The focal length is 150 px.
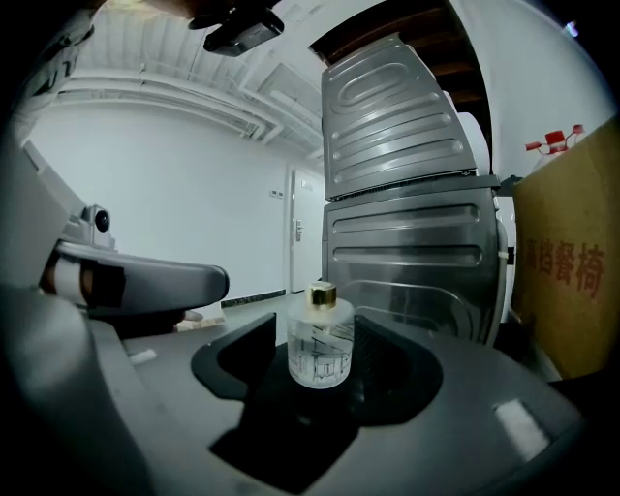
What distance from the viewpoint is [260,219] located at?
5.971 ft

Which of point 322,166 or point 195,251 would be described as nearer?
point 195,251

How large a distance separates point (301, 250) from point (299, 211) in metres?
0.613

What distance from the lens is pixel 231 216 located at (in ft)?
5.061

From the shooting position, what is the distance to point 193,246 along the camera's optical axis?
1.248m

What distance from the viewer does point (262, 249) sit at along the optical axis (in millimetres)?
1840

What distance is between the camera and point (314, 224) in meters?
2.490

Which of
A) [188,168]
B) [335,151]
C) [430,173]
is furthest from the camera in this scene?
[188,168]

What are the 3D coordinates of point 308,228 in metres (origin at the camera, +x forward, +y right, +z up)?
(2.386, -0.062, 0.246)

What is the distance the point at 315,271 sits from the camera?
250.0 centimetres

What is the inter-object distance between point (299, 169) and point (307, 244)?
1.272 meters

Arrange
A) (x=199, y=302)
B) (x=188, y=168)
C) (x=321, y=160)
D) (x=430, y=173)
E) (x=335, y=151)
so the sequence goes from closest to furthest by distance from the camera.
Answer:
1. (x=199, y=302)
2. (x=430, y=173)
3. (x=335, y=151)
4. (x=188, y=168)
5. (x=321, y=160)

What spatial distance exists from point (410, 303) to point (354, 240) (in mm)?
234

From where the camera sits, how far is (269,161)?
1.897 metres

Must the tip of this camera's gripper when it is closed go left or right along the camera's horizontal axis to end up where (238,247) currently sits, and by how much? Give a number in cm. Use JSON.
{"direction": "left", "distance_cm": 86.3}

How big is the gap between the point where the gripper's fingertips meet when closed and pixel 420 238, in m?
0.339

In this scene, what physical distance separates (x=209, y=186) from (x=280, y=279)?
1498 millimetres

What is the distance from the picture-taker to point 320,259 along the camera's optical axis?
2.590 metres

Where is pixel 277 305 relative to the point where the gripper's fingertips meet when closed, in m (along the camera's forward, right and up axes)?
(1.650, -0.439, -0.752)

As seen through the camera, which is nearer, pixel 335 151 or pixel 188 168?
pixel 335 151

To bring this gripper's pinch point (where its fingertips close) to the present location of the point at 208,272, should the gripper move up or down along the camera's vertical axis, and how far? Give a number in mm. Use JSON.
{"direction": "up", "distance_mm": 37}

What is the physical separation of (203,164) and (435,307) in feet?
6.811

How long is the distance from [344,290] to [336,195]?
1.038 feet

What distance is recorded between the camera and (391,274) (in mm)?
350

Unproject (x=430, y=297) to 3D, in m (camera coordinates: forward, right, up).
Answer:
(0.279, 0.282, -0.131)

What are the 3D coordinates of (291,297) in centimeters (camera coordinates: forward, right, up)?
(202.2, -30.7, -79.7)
